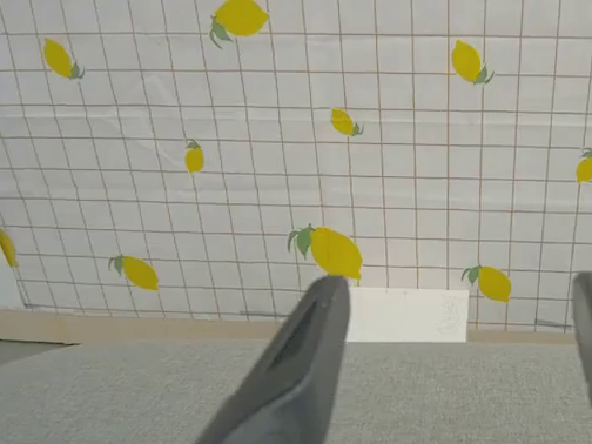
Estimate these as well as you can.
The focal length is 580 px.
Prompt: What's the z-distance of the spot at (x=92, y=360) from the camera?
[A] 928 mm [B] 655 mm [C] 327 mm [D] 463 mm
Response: D

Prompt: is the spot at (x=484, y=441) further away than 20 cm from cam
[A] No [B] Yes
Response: B

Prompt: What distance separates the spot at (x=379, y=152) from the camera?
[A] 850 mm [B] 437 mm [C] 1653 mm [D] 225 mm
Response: A

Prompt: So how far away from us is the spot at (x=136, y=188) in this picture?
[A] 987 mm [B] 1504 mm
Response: A

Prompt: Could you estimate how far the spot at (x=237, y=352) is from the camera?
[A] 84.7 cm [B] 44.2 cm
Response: B

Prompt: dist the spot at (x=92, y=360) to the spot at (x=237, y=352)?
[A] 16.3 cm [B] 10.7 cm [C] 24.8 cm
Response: B

